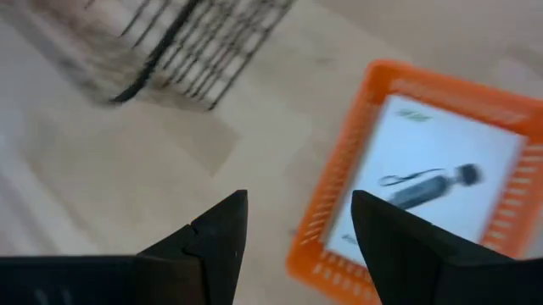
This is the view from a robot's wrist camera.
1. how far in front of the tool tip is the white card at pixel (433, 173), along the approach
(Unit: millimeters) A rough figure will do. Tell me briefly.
Close to 67 mm.
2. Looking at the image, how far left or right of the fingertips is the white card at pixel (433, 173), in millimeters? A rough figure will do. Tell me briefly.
Best guess: 95 mm right.
